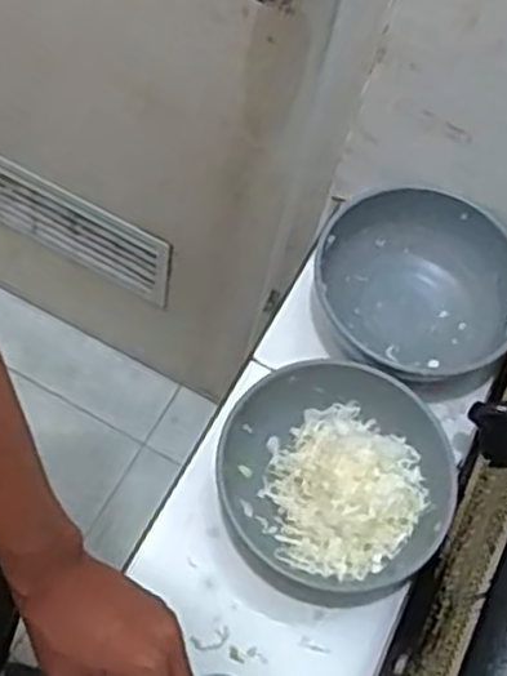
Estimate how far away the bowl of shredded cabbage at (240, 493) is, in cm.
64.2
